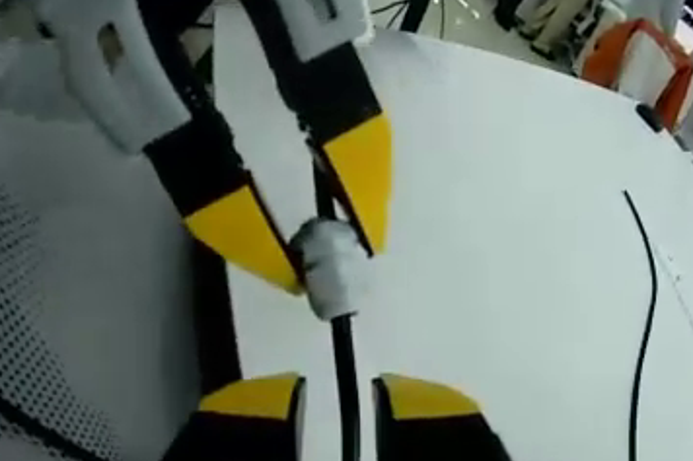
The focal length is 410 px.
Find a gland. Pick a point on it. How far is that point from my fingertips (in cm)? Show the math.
Where the fingertips would meet: at (356, 382), depth ≈ 12.5 cm
Gland: at (328, 263), depth ≈ 12.7 cm
Ahead = object depth − fingertip depth = 12.7 − 12.5 = 0.2 cm
Right of the fingertips ≈ -0.9 cm
Down from the fingertips ≈ -4.0 cm
Straight-line distance = √(ahead² + right² + down²) = √(0.2² + (-0.9)² + (-4.0)²) = 4.1 cm
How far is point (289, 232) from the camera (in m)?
0.312
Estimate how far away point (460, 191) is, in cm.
41.0
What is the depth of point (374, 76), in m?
0.509
